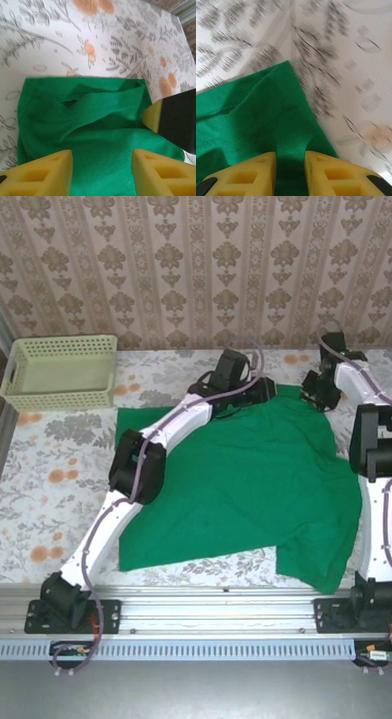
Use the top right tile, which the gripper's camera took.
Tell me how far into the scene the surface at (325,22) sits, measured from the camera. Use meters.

About 0.077 m.

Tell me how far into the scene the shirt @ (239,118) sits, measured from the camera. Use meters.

About 0.092 m.

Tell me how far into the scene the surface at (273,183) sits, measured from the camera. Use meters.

About 0.081 m.

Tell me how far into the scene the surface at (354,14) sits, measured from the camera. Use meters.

About 0.074 m.

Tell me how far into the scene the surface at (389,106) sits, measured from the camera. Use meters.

About 0.078 m.

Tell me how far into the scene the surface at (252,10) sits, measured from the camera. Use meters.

About 0.085 m.

